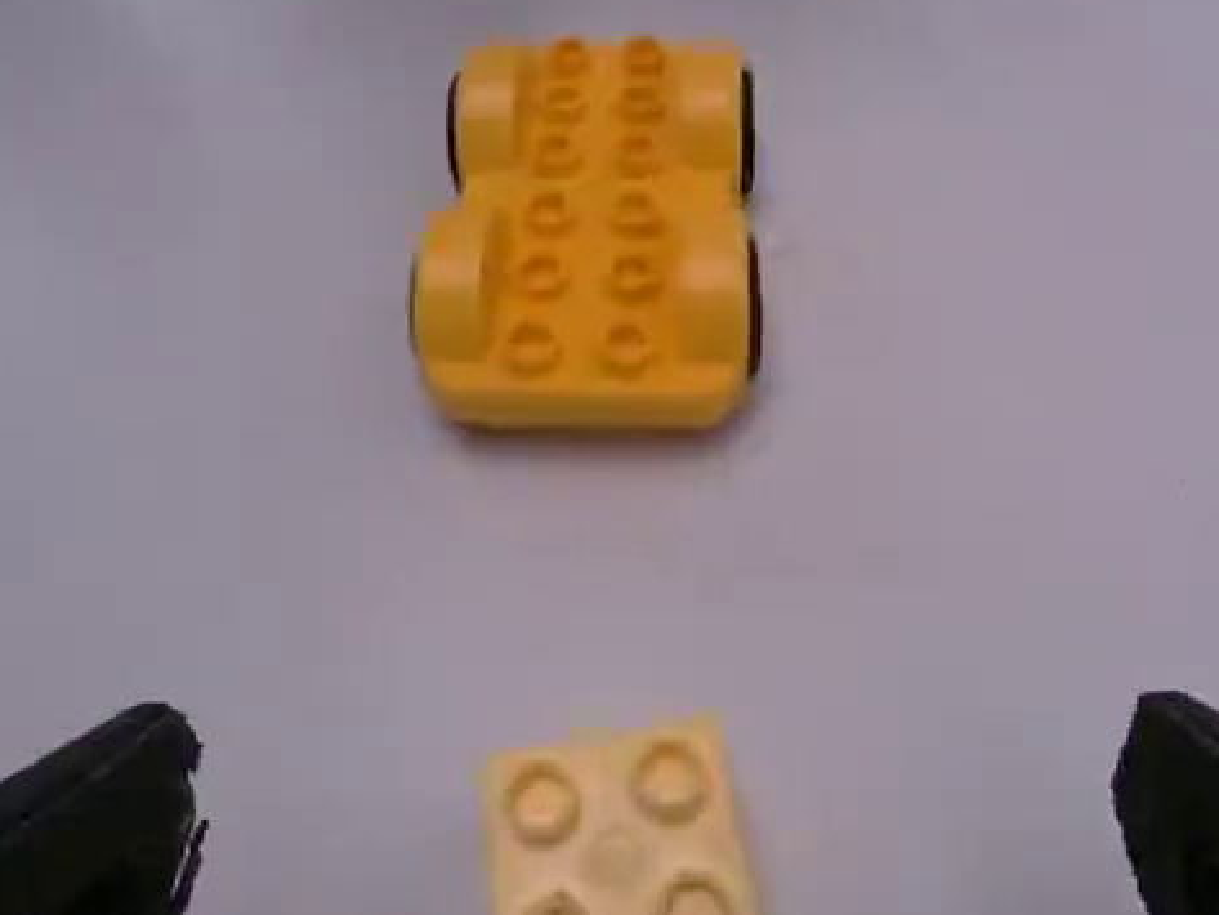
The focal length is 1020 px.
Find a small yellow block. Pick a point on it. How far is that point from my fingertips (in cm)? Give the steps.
Where the fingertips would meet: at (662, 759), depth: about 9.5 cm
Small yellow block: at (630, 869), depth: about 12.4 cm
Ahead = object depth - fingertip depth = 12.4 - 9.5 = 2.9 cm
Right of the fingertips: about -0.4 cm
Down from the fingertips: about 2.5 cm
Straight-line distance = sqrt(ahead^2 + right^2 + down^2) = sqrt(2.9^2 + (-0.4)^2 + 2.5^2) = 3.8 cm
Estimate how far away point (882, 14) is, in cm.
26.0
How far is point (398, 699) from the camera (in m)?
0.155
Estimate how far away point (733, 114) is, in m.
0.196
